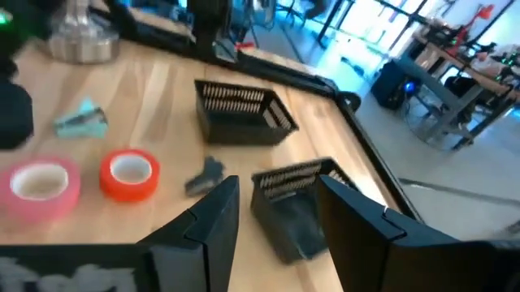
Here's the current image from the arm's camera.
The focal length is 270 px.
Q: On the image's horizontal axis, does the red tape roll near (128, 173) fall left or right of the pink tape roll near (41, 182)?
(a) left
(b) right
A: (b) right
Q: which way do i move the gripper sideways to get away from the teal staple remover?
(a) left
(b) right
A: (b) right
